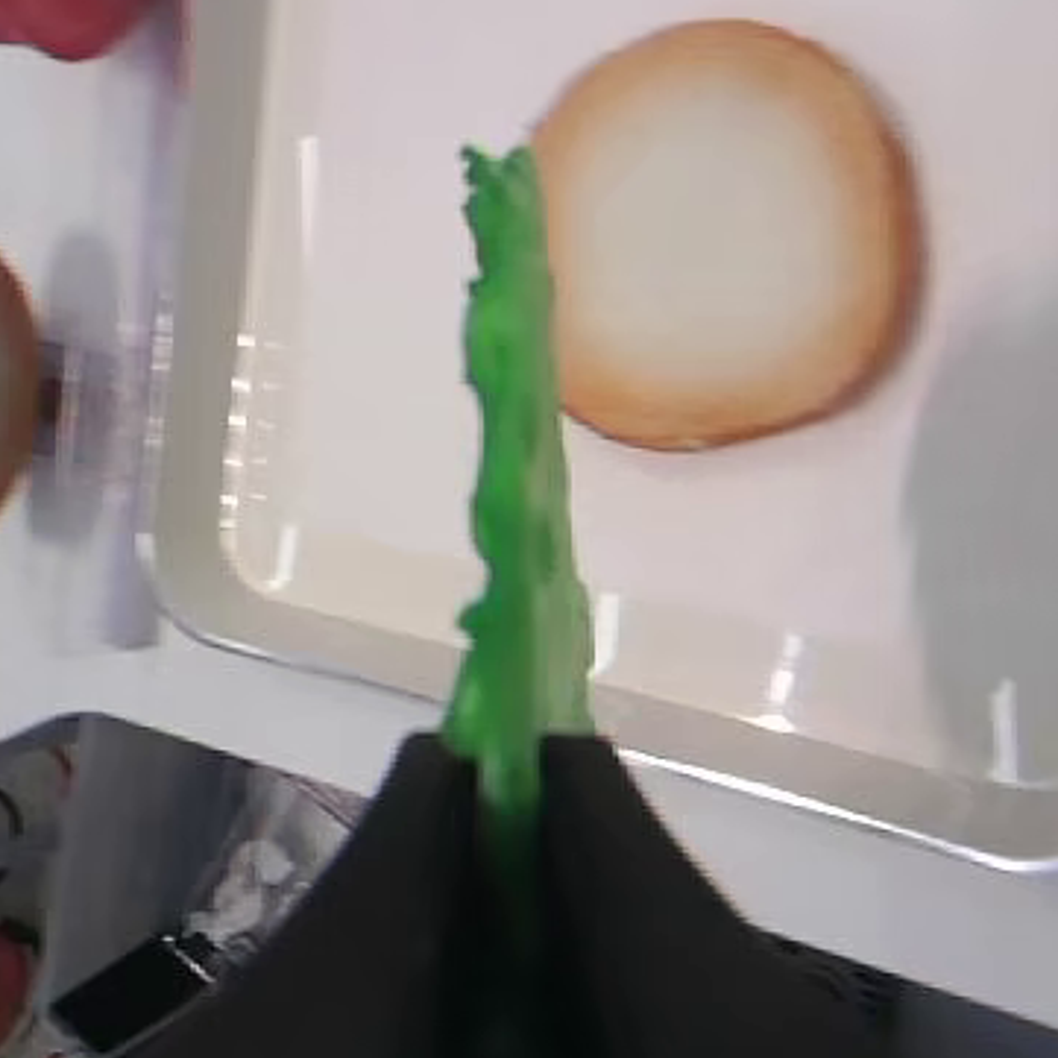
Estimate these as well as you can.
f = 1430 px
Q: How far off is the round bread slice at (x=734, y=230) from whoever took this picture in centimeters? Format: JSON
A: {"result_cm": 31.8}
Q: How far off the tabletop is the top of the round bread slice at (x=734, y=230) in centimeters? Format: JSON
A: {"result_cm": 2.1}
